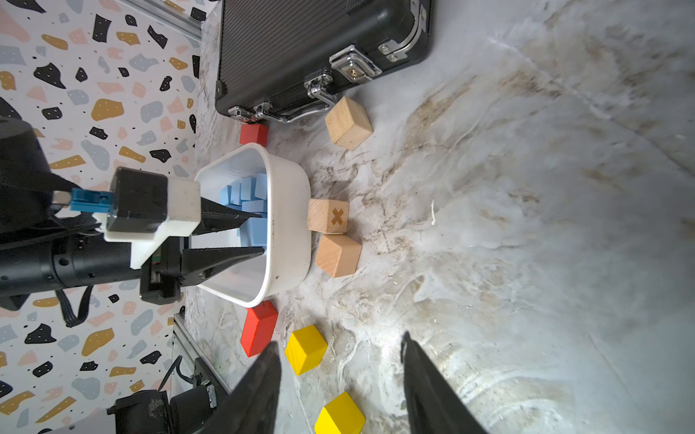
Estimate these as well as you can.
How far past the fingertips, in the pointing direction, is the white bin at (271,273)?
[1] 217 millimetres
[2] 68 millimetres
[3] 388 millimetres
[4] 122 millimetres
[4] 122 millimetres

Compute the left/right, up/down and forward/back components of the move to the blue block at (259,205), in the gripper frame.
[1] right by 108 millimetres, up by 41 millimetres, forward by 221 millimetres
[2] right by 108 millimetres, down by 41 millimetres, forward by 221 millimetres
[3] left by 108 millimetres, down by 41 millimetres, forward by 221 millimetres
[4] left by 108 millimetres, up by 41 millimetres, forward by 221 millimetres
[3] left by 108 millimetres, down by 41 millimetres, forward by 221 millimetres

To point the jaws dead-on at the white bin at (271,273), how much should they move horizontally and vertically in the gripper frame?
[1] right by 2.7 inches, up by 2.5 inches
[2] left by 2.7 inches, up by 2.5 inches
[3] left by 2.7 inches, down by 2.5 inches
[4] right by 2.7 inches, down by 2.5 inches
[3] left by 2.7 inches, down by 2.5 inches

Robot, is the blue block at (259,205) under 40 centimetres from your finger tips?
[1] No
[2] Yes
[2] Yes

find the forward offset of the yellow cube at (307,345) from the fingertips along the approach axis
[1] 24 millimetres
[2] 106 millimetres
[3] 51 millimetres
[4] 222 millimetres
[2] 106 millimetres

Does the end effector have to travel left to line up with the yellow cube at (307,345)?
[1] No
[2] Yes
[2] Yes

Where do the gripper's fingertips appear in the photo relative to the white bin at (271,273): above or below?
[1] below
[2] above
[1] below

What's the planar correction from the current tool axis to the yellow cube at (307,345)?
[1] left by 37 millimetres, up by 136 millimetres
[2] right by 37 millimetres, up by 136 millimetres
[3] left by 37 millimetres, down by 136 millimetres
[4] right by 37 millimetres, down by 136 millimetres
[3] left by 37 millimetres, down by 136 millimetres

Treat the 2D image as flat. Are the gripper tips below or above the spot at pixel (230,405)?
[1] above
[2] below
[1] above

